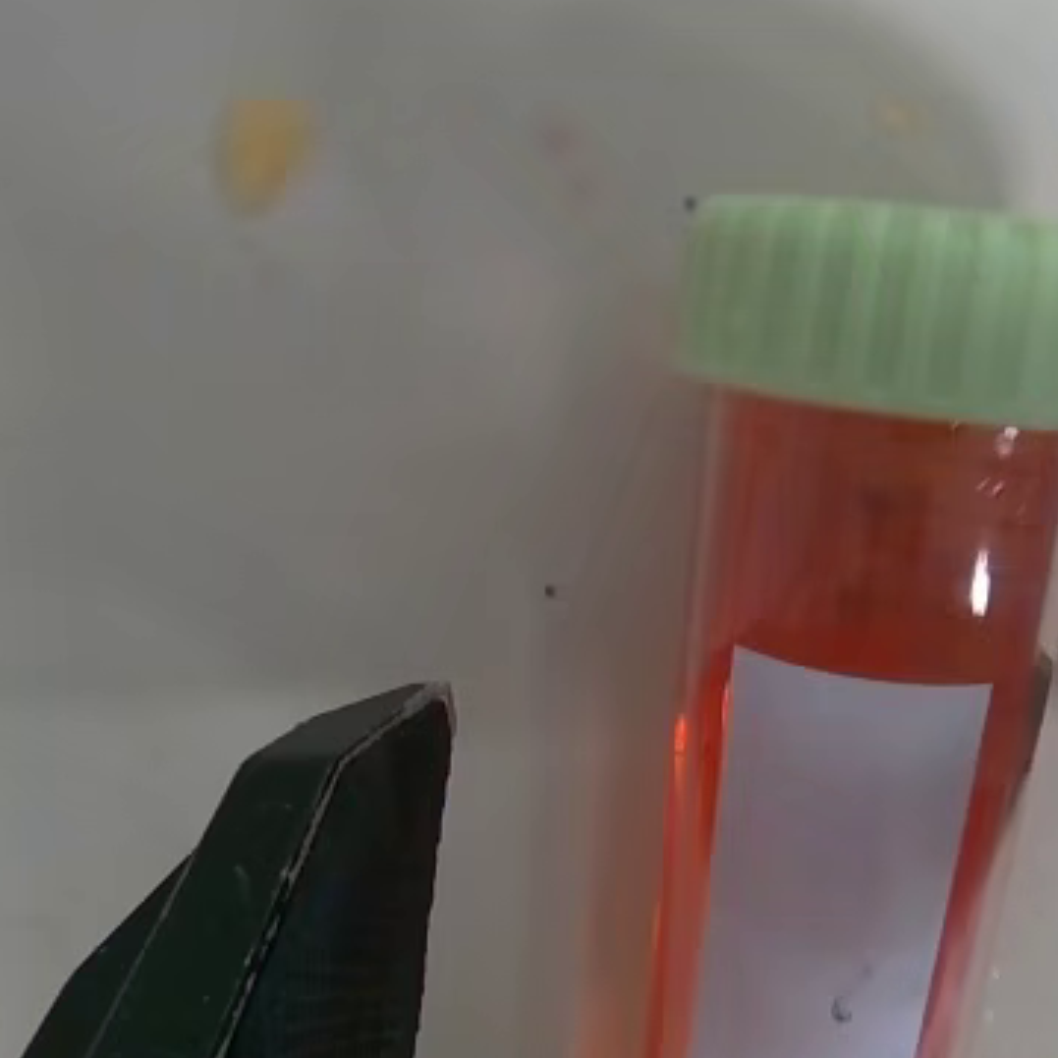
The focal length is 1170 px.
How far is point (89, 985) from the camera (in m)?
0.06
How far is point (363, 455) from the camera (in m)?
0.11
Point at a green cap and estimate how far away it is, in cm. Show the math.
Location: (920, 310)
Opposite edges: (916, 413), (940, 211)
Apparent size = sqrt((940 - 916)**2 + (413 - 211)**2) = 203 px
Actual size ~ 1.4 cm
Distance = focal length * actual size / apparent size = 1170 * 1.4 / 203 = 8.1 cm
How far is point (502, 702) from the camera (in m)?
0.11
